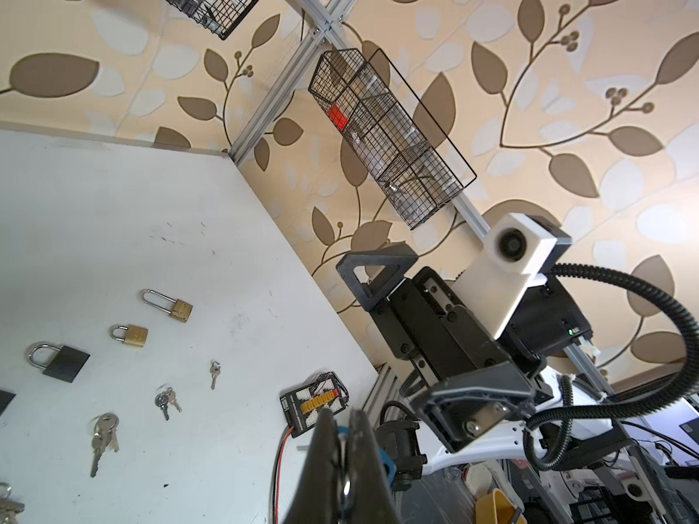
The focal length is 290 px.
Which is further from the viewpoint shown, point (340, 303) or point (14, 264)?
point (340, 303)

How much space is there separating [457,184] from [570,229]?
0.24 metres

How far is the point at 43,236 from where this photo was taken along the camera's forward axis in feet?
1.28

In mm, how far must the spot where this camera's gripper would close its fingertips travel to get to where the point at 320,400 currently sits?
503

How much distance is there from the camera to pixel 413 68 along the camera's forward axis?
66.4cm

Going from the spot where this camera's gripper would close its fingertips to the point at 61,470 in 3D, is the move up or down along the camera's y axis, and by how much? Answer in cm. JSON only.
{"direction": "down", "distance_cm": 14.6}

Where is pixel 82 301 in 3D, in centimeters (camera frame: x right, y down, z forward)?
(-35.4, 4.9, 38.0)

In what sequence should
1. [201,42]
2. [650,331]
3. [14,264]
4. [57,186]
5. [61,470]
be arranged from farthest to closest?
1. [650,331]
2. [201,42]
3. [57,186]
4. [14,264]
5. [61,470]

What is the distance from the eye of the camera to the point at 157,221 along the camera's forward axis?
21.04 inches

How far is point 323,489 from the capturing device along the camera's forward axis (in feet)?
0.21

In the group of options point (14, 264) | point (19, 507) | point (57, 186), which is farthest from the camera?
point (57, 186)

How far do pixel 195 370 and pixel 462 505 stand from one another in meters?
0.71

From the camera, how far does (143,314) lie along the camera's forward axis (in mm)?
429

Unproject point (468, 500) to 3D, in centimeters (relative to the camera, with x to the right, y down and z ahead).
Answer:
(30.4, 56.9, 75.0)

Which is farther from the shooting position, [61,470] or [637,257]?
[637,257]

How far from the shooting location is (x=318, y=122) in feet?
2.57

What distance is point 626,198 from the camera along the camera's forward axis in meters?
0.57

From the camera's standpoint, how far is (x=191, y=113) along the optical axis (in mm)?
669

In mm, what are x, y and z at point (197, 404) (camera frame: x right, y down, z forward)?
(-218, 191, 415)

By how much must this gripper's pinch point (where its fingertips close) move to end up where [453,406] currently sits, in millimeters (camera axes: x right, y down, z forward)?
(68, 35, 91)

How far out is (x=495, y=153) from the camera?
2.087ft

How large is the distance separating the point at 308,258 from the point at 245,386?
44.4cm

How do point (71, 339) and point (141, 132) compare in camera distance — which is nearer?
point (71, 339)

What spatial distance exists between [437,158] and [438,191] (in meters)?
0.07

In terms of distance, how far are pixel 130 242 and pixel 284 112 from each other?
527mm

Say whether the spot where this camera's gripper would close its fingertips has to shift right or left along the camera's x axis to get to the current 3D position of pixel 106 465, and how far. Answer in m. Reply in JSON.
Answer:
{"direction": "left", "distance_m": 0.264}

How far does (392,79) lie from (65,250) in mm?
686
